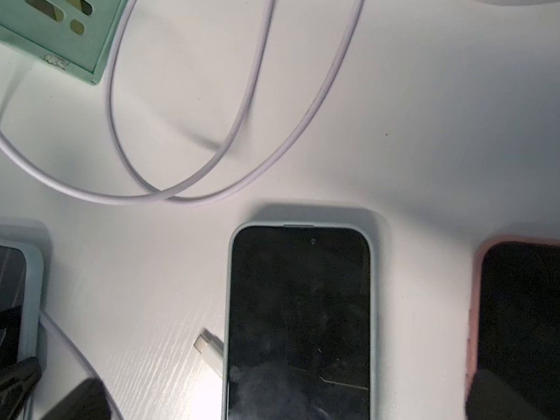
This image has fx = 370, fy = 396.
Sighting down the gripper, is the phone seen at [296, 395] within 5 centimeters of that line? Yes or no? No
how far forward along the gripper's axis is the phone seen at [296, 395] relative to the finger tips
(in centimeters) About 5.5 centimeters
